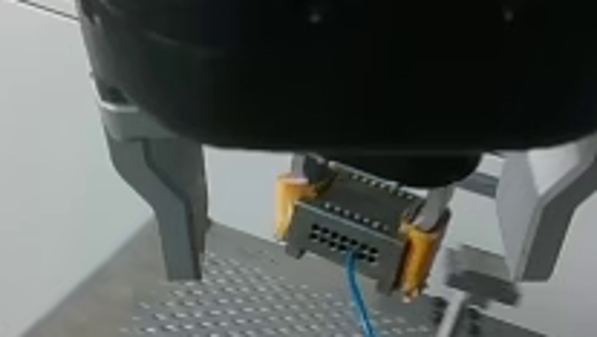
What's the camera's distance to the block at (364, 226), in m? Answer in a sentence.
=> It's roughly 0.325 m from the lens.
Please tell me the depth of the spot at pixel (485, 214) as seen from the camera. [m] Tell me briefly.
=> Somewhere near 1.171 m.
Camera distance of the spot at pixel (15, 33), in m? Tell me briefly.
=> Somewhere near 1.250 m.
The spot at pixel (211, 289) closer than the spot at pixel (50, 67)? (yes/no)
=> Yes
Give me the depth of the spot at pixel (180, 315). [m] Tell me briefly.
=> 0.604 m, roughly.
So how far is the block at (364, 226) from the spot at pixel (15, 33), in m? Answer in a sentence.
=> I'd say 1.039 m.
